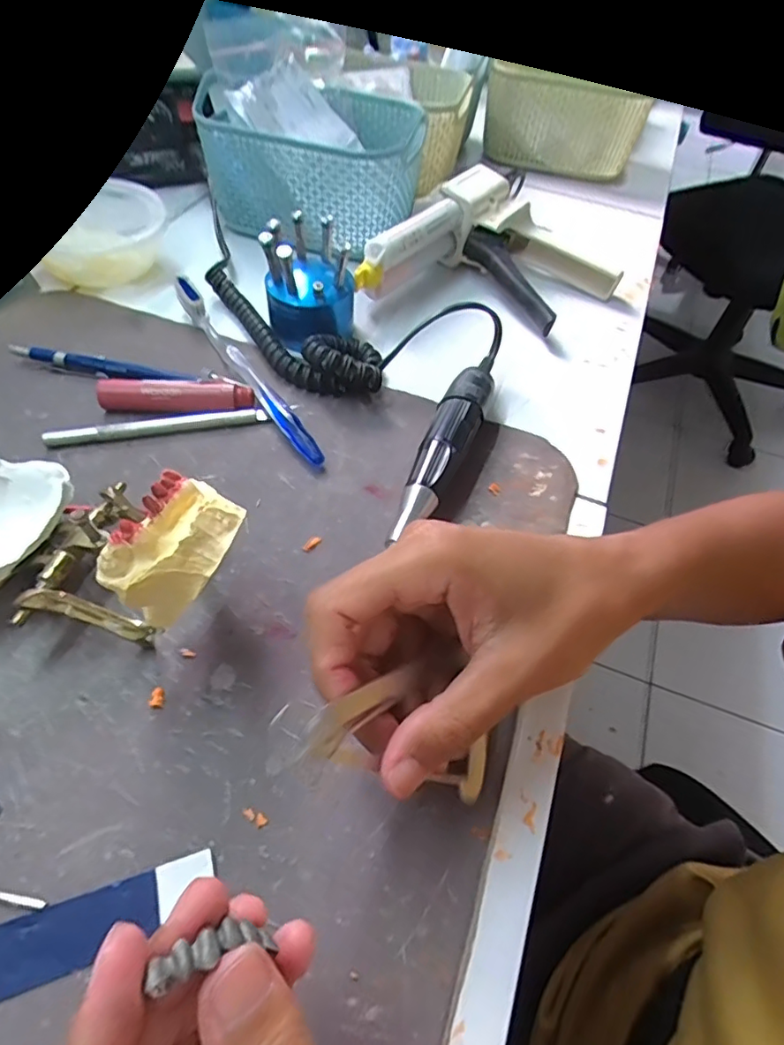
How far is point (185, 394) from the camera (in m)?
0.328
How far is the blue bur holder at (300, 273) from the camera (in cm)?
38.1
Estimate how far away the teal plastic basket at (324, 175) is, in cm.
46.0
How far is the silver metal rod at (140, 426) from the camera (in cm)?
32.6
